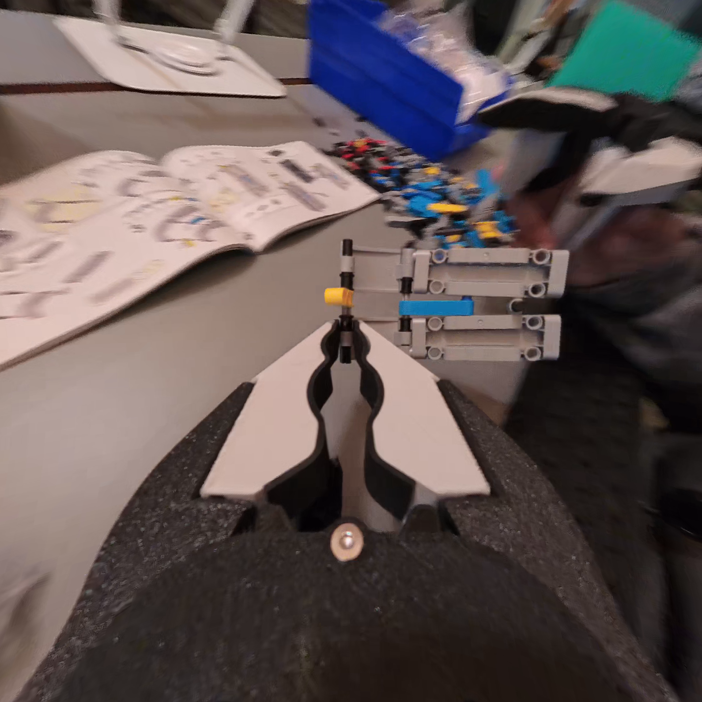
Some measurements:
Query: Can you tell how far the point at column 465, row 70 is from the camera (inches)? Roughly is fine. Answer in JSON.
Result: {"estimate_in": 17}
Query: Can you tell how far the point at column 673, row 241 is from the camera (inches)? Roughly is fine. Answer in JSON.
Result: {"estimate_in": 8}
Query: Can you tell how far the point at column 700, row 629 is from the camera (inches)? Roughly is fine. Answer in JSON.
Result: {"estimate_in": 7}
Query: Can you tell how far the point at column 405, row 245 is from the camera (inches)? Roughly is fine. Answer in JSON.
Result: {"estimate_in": 12}
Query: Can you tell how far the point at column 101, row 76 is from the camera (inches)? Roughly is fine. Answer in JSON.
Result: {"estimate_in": 12}
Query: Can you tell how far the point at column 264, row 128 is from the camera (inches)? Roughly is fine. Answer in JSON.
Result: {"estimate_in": 14}
